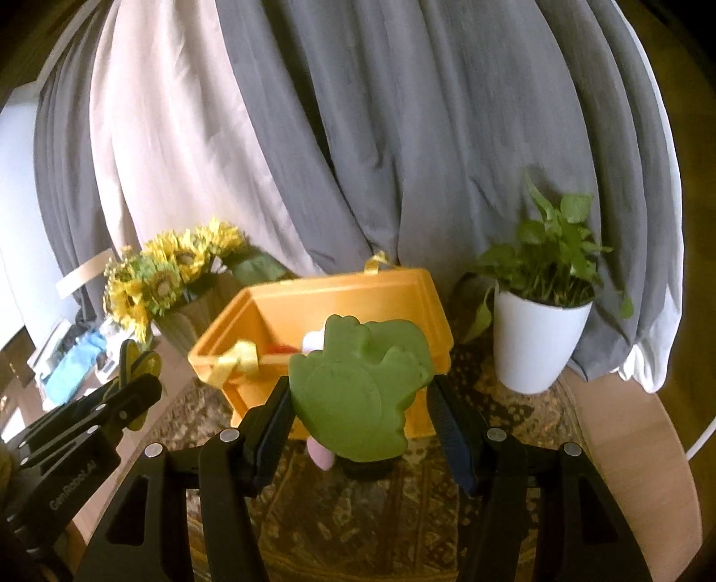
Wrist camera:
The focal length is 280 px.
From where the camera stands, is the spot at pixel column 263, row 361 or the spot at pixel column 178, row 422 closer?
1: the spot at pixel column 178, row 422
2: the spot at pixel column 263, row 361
2
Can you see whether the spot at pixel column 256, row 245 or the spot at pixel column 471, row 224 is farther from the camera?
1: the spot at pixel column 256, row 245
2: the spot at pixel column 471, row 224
1
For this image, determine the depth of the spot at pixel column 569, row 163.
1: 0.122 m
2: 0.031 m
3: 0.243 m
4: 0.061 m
3
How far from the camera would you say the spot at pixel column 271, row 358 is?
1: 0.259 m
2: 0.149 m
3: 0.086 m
1
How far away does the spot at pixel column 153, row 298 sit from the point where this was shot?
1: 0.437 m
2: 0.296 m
2
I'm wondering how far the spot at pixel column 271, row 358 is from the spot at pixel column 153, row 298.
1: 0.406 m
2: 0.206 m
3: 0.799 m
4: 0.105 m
2
